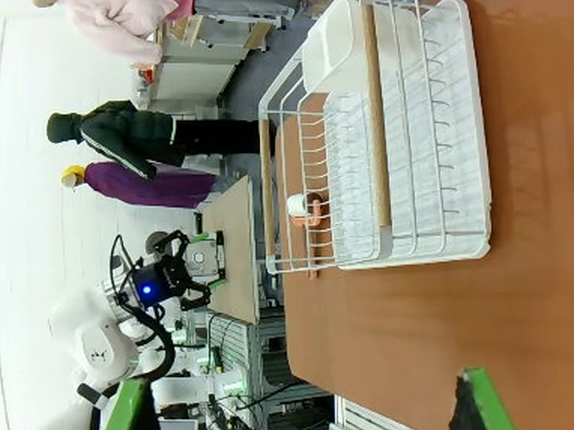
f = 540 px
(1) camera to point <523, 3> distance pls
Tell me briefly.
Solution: 51.1 centimetres, roughly.
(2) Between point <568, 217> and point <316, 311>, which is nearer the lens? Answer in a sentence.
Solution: Point <568, 217> is closer.
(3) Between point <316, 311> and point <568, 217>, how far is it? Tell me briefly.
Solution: 72.3 centimetres
